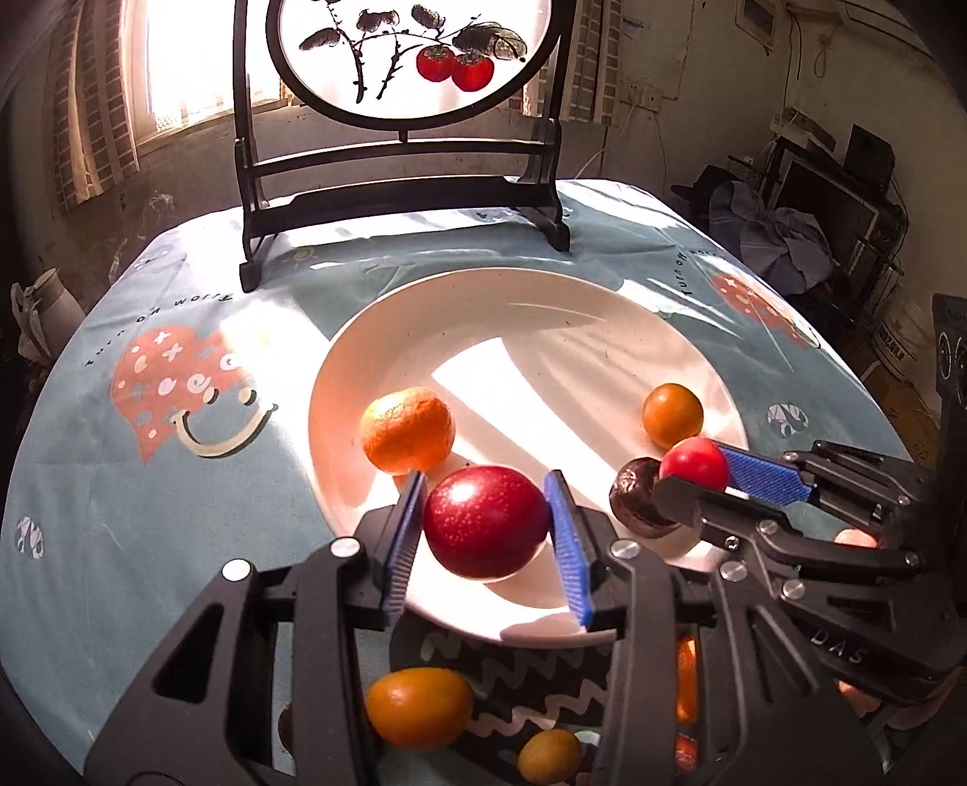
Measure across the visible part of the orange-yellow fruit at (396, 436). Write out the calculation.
True size ≈ 4.4 cm
Edge pixels: (362, 449), (451, 416)
Size in pixels = sqrt((451 - 362)^2 + (449 - 416)^2) = 95 px
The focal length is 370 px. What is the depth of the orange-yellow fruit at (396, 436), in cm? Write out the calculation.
Depth = focal length * true size / size in pixels = 370 * 4.4 / 95 = 17.1 cm
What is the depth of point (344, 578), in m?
0.070
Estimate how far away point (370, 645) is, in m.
0.129
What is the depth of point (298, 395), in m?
0.221
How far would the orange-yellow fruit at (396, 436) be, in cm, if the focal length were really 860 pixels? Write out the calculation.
Depth = focal length * true size / size in pixels = 860 * 4.4 / 95 = 39.8 cm
